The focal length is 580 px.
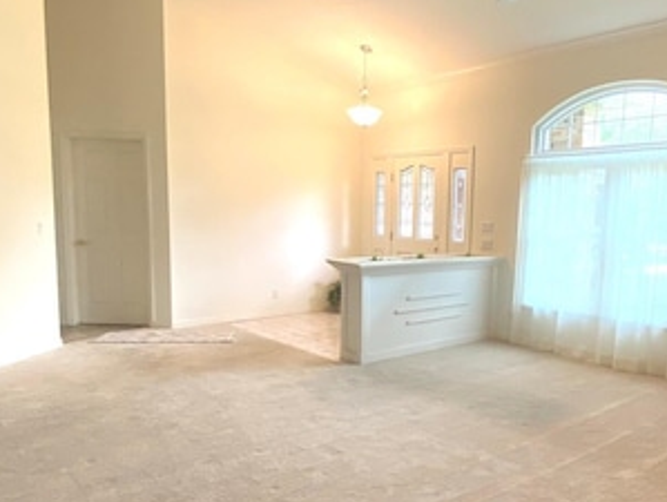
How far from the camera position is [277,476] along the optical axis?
2.99 meters

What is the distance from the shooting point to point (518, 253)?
229 inches

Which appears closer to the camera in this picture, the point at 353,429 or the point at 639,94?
the point at 353,429

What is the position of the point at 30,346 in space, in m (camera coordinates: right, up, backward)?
(-2.57, -0.88, -5.70)

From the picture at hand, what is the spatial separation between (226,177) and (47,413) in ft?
12.0

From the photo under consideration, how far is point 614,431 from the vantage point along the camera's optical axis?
3.33 m

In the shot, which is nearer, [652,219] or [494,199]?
[652,219]

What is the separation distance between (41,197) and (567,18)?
4876mm

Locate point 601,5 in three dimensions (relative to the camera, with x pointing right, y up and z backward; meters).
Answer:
(2.20, 1.99, -4.48)

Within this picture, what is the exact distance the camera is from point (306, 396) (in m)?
4.31

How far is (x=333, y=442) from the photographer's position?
11.1ft

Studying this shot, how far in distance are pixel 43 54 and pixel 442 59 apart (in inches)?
147

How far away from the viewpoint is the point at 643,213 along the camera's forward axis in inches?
181

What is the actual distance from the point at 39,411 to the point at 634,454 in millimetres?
3754

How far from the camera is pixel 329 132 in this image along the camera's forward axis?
26.0ft

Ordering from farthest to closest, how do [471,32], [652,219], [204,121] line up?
[204,121]
[471,32]
[652,219]

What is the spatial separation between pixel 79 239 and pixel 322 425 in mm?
4412

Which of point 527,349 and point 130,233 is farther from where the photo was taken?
point 130,233

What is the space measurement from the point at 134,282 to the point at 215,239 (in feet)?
3.18

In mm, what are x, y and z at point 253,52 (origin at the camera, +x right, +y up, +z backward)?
(-829, 2298, -7258)

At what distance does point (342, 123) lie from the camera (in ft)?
26.4

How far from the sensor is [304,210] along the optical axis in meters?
7.80

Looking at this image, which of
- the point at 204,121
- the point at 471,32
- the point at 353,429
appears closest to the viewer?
the point at 353,429
